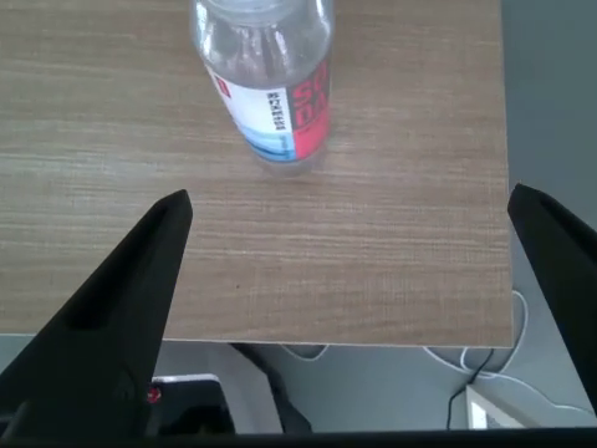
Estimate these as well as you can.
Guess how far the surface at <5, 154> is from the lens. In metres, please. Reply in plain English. The camera is separated from the surface at <5, 154> by 0.321 metres.
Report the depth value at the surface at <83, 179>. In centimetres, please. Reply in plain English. The surface at <83, 179> has a depth from the camera of 31.7 centimetres.
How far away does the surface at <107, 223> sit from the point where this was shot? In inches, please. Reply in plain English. The z-distance from the camera to the surface at <107, 223> is 12.3 inches.
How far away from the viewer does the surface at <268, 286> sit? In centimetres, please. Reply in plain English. The distance between the lens and the surface at <268, 286> is 31.1 centimetres.
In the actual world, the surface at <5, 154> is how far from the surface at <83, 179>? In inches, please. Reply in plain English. The real-world distance between the surface at <5, 154> and the surface at <83, 179> is approximately 2.6 inches.
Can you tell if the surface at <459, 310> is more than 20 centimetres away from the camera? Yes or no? yes
